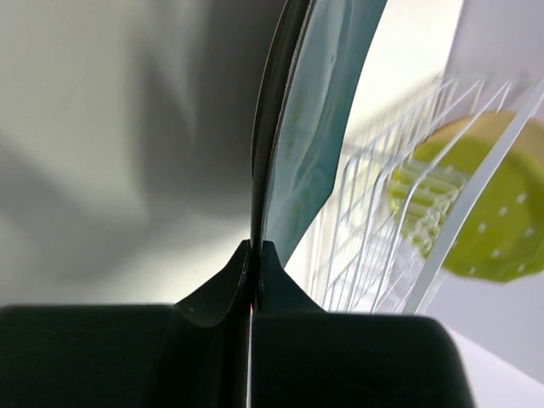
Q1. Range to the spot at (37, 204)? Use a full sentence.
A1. The depth of the spot at (37, 204) is 0.121 meters.

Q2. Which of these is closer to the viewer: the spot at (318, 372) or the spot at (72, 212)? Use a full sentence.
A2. Comparing the spot at (318, 372) and the spot at (72, 212), the smaller distance from the camera belongs to the spot at (318, 372).

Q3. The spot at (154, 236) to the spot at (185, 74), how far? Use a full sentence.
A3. The Euclidean distance from the spot at (154, 236) to the spot at (185, 74) measures 0.082 meters.

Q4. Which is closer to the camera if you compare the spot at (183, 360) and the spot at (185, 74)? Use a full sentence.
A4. Out of the spot at (183, 360) and the spot at (185, 74), closest to the camera is the spot at (183, 360).

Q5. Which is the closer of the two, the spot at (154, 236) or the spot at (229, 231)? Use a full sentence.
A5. Between the spot at (154, 236) and the spot at (229, 231), the one closer to the camera is the spot at (154, 236).

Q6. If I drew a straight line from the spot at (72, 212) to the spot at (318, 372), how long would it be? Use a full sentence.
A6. The 3D distance between the spot at (72, 212) and the spot at (318, 372) comes to 0.133 meters.

